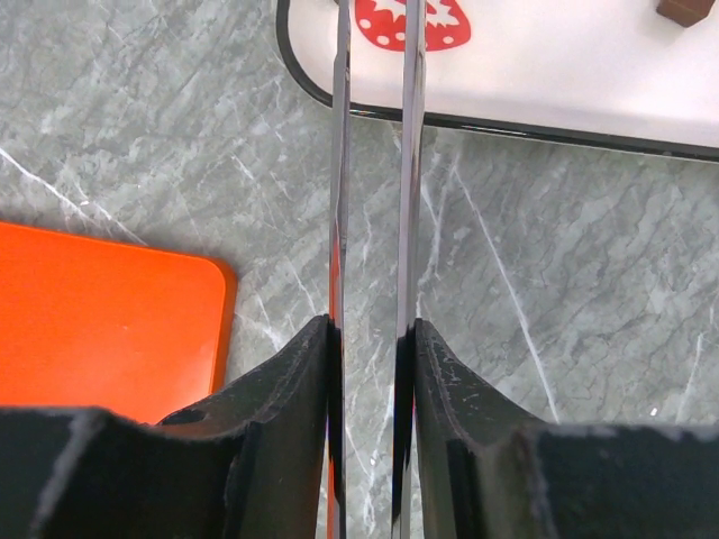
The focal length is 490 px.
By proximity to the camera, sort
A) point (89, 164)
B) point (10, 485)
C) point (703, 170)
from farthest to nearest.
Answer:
point (89, 164)
point (703, 170)
point (10, 485)

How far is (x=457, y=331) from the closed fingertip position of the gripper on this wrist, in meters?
0.110

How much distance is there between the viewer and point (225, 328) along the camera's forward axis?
252mm

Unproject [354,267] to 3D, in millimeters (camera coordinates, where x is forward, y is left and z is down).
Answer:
(253, 2, -1)

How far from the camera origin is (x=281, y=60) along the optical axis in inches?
9.96

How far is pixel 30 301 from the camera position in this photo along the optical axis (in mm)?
269

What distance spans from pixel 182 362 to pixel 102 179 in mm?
105

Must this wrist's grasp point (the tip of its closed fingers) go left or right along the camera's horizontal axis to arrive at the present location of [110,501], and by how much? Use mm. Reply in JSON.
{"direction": "left", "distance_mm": 24}

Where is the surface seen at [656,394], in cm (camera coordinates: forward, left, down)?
(23.8, -15.4, 6.5)

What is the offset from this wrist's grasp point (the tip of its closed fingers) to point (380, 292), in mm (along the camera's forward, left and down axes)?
(102, -6, -6)

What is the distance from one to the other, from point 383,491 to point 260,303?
0.119 meters

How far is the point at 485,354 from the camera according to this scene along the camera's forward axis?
9.72 inches

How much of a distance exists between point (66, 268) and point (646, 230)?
0.302 metres

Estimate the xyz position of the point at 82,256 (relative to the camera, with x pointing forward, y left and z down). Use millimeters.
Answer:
(264, 145, -7)

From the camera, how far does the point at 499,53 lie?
239 millimetres

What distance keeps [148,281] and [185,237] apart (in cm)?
3.0

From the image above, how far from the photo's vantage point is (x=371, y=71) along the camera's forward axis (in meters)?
0.245

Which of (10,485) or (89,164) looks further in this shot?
(89,164)

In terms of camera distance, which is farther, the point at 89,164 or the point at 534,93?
the point at 89,164

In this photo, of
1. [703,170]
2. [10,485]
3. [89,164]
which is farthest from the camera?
[89,164]

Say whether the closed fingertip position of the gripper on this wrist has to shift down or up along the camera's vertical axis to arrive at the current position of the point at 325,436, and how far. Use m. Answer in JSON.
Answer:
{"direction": "down", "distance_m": 0.023}

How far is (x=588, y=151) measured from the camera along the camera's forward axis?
0.782 ft

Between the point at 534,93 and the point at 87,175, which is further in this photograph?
the point at 87,175

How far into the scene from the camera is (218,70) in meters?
0.256

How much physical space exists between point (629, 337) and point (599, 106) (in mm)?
119

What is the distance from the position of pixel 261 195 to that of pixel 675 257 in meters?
0.216

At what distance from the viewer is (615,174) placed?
0.779 ft
